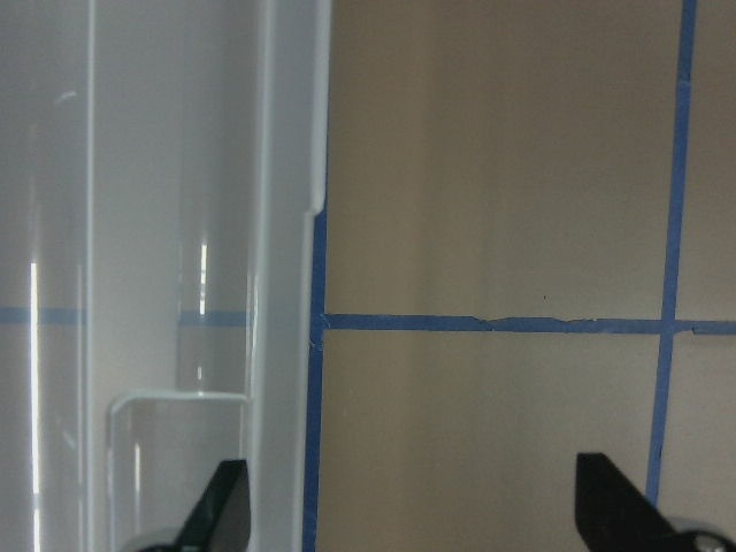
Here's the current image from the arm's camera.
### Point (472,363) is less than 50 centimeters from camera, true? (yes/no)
yes

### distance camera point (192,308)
32.9 centimeters

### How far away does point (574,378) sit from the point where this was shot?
35.7 centimeters

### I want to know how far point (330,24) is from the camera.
31.8 centimeters

